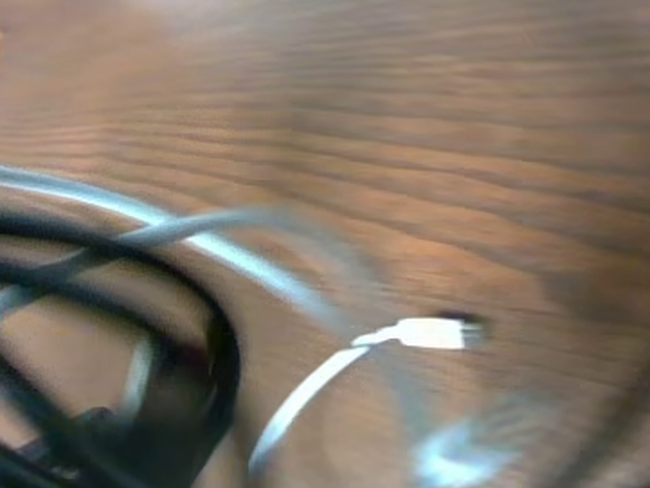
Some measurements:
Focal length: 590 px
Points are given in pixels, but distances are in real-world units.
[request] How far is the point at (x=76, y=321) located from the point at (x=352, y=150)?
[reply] 22.5 cm
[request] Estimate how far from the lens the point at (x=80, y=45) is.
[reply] 54.4 cm
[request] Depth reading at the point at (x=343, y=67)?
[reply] 28.3 cm
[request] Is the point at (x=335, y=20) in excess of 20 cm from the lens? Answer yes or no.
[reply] yes
